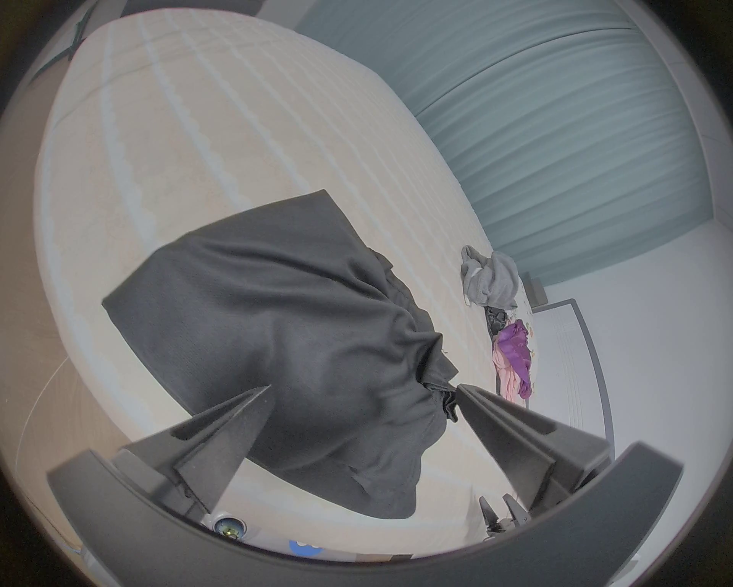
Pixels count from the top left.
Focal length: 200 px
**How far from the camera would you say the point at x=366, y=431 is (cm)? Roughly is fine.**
15 centimetres

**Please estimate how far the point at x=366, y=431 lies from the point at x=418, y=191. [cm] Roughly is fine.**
48 centimetres

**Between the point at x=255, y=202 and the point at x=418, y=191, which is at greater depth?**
the point at x=418, y=191

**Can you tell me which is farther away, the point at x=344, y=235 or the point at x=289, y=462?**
the point at x=344, y=235

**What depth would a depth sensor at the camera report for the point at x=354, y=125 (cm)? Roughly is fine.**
32 centimetres

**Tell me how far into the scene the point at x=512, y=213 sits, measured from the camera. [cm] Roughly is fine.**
121 centimetres

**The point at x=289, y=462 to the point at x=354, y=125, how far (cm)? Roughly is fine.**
50 centimetres

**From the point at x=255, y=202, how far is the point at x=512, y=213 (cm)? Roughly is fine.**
168 centimetres

